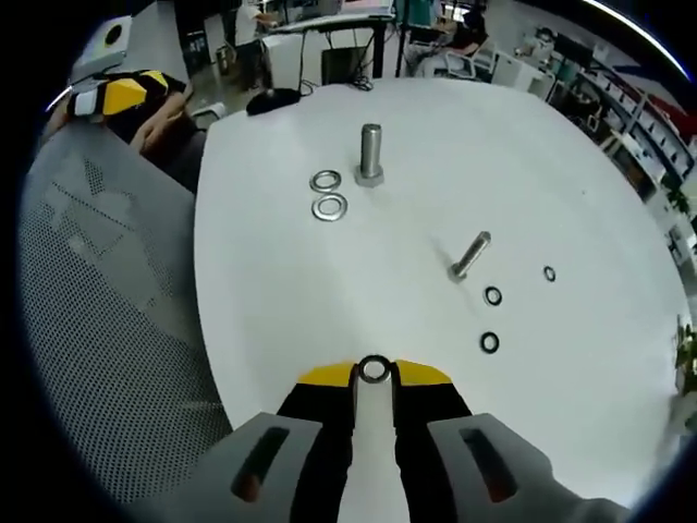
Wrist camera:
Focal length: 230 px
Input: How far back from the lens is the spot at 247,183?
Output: About 25.0 cm.
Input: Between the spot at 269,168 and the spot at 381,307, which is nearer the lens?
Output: Pretty sure it's the spot at 381,307.
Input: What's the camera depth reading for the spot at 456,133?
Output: 31.3 cm or so.
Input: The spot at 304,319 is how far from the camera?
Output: It's about 17.5 cm away.
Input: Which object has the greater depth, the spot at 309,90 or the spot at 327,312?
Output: The spot at 309,90, it's more distant.
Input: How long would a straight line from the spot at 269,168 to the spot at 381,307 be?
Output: They're about 22.2 cm apart.
